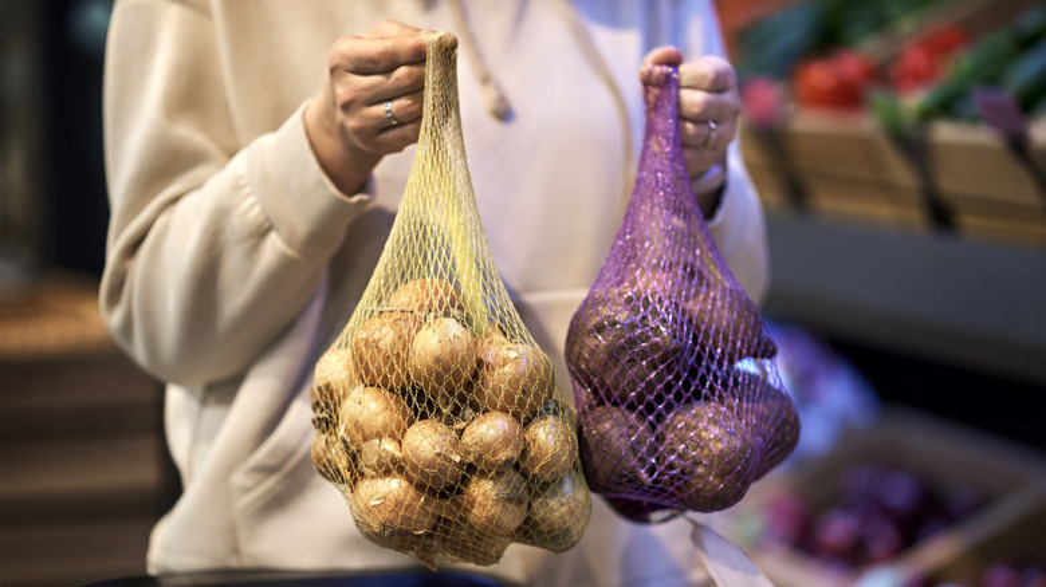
Operator: What's the distance from my viewpoint to the purple mesh bag @ (671, 351)?
(A) 208 centimetres (B) 44 centimetres (C) 20 centimetres (D) 95 centimetres
Robot: D
Operator: What's the distance from my viewpoint to the onion in net bag @ (444, 378)?
(A) 183 centimetres (B) 91 centimetres
Robot: B
Operator: What's the distance from my viewpoint to the spot at pixel (638, 311)?
(A) 158 centimetres (B) 96 centimetres
Robot: B
